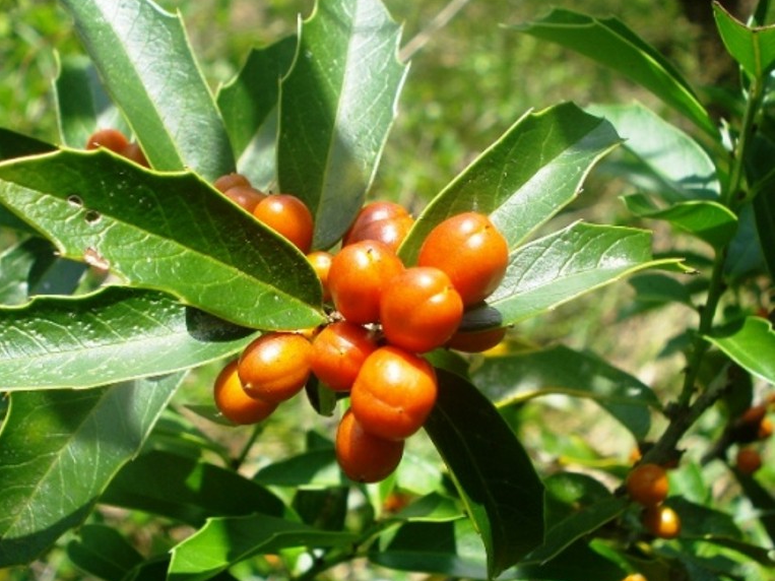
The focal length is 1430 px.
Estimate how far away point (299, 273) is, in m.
0.20
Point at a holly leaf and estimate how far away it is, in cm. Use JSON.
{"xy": [164, 236], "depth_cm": 19.3}
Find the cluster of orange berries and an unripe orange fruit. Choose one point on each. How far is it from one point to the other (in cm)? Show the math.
Cluster of orange berries: pixel (367, 324), depth: about 20.3 cm
Unripe orange fruit: pixel (393, 393), depth: about 18.7 cm
Offset in the image plane: about 0.9 cm
Depth offset = 20.3 - 18.7 = 1.6 cm
Total distance = sqrt(offset in the image plane^2 + depth offset^2) = sqrt(0.9^2 + 1.6^2) = 1.8 cm
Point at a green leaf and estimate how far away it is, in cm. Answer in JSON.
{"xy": [74, 344], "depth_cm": 20.1}
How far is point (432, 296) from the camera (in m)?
0.19
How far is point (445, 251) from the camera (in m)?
0.19
